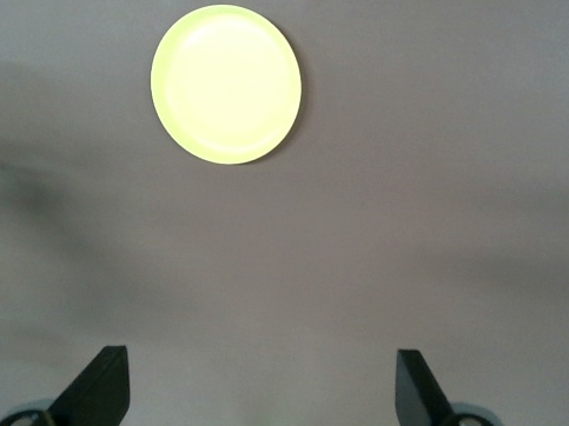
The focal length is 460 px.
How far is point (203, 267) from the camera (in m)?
0.628
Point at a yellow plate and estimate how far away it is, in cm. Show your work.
Location: (225, 72)
Opposite edges: (170, 28), (281, 139)
Size in pixels = √((281 − 170)² + (139 − 28)²) = 157 px
Real size ≈ 18.4 cm
Distance = focal length × real size ÷ size in pixels = 460 × 18.4 ÷ 157 = 53.9 cm
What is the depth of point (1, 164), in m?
0.635
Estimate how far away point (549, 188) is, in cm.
52.9
